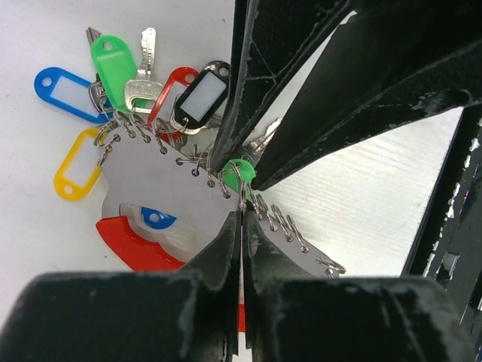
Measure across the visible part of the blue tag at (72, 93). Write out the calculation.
Actual size ≈ 2.2 cm
Endpoints: (65, 110), (80, 78)
Size in the image = sqrt((80 - 65)^2 + (110 - 78)^2) = 35 px
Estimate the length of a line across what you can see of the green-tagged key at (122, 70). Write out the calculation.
Actual size ≈ 2.2 cm
Endpoints: (101, 79), (135, 65)
Size in the image = sqrt((135 - 101)^2 + (79 - 65)^2) = 37 px
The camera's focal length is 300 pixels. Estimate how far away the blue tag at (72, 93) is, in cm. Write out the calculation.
Depth = focal length * actual size / size in the image = 300 * 2.2 / 35 = 18.9 cm
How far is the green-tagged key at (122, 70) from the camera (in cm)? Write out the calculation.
Depth = focal length * actual size / size in the image = 300 * 2.2 / 37 = 17.8 cm
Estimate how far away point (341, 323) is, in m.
0.030
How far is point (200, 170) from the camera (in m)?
0.153
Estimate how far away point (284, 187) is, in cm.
19.2
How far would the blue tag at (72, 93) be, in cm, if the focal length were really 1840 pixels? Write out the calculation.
Depth = focal length * actual size / size in the image = 1840 * 2.2 / 35 = 115.7 cm
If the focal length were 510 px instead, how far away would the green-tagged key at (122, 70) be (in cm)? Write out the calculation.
Depth = focal length * actual size / size in the image = 510 * 2.2 / 37 = 30.3 cm
